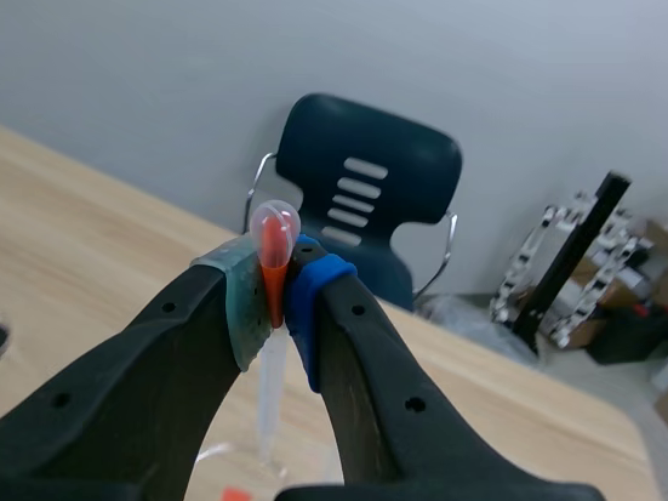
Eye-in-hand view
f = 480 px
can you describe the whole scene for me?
a gripper with black fingers and teal and blue tips holds a dropper-like piece with orange-red inside over a pale wood table. behind the table there's a dark chair with slots in its back, against a plain light wall. off to the right are a black post, some white chain-like parts and a few boxes on the floor.
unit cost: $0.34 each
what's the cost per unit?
$0.34
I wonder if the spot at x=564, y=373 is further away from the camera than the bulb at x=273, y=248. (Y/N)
Y
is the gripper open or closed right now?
closed on the dropper
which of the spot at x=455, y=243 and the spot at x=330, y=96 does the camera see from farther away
the spot at x=455, y=243
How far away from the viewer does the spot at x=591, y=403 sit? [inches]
approx. 23.0 inches
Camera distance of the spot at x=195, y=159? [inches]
approx. 48.9 inches
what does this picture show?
a black two-fingered gripper is holding up a clear plastic dropper with something orange-red inside, above a light wooden table.
